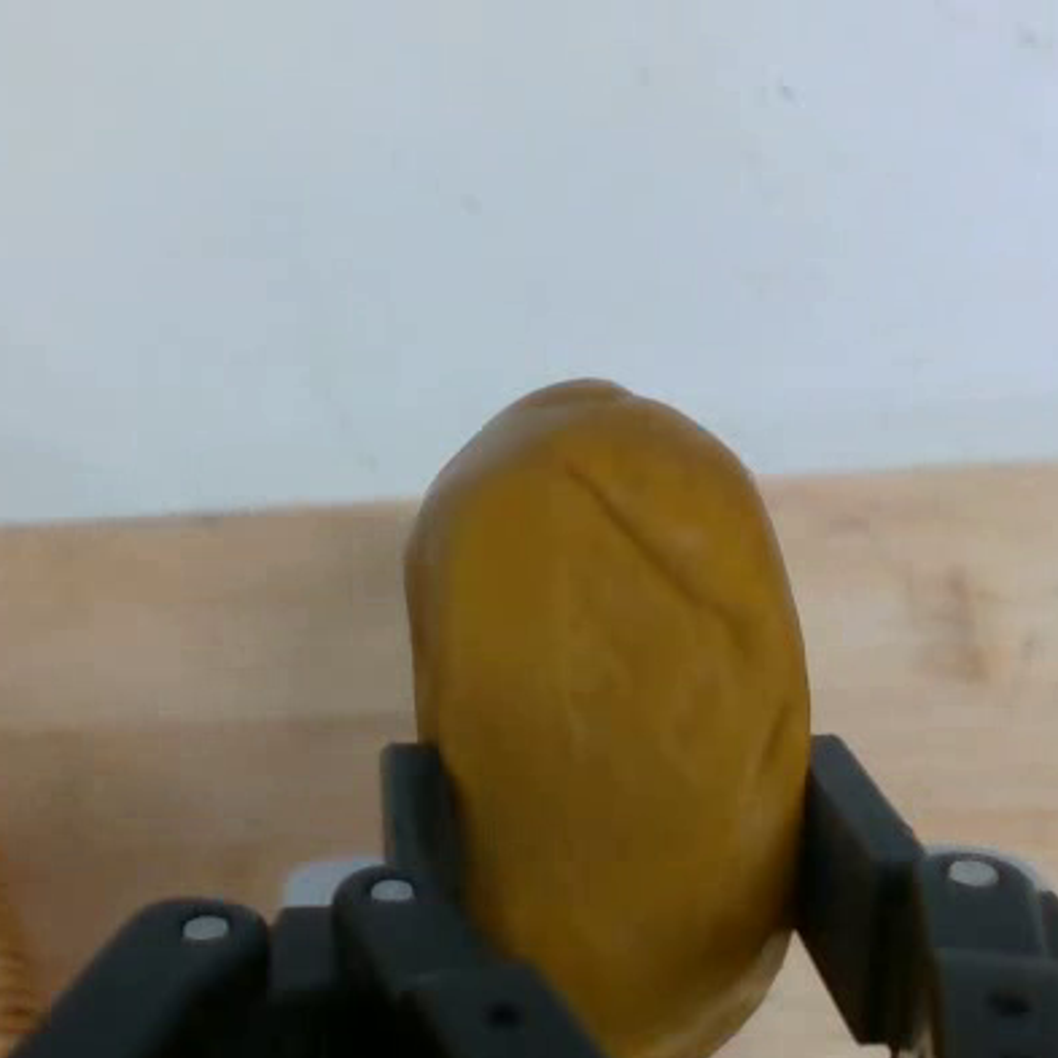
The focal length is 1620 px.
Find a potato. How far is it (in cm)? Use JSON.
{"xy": [615, 717], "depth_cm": 18.1}
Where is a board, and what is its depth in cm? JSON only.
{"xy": [138, 698], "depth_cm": 32.8}
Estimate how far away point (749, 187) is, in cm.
35.5
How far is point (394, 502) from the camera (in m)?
0.34
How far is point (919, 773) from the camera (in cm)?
30.6
